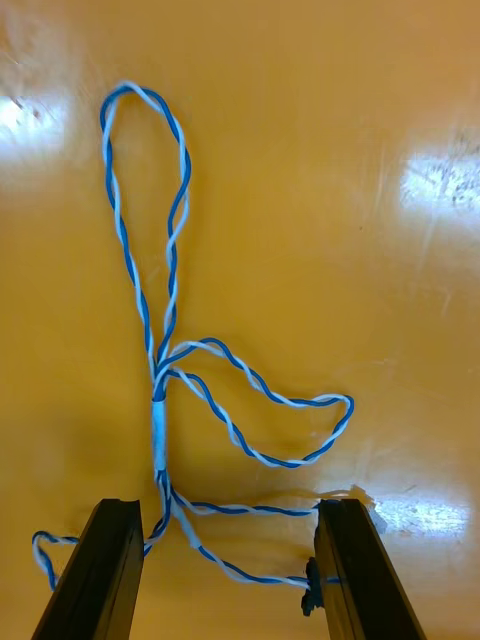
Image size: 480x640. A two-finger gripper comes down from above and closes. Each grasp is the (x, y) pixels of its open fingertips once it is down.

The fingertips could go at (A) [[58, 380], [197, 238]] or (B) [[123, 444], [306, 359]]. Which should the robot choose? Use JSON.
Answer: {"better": "B", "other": "misses"}

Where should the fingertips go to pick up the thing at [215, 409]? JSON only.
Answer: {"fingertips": [[161, 418], [254, 367]]}

